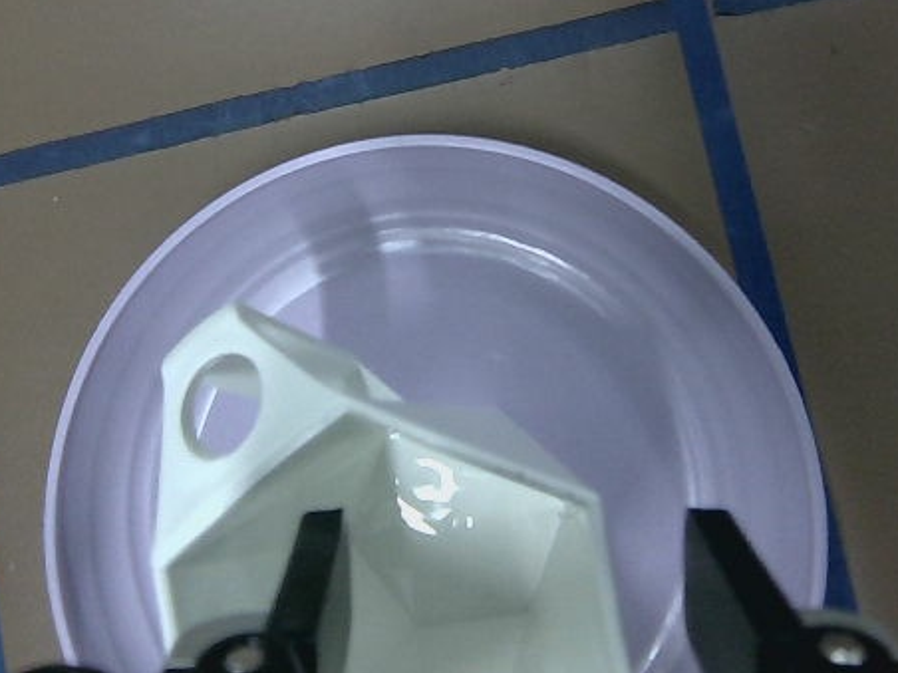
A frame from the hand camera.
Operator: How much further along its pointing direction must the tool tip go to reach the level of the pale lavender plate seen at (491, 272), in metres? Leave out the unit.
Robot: 0.097
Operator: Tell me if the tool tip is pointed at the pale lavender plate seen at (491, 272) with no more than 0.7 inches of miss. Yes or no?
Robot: no
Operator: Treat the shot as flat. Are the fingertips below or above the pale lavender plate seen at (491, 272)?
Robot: below
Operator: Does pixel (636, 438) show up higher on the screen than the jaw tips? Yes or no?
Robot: yes
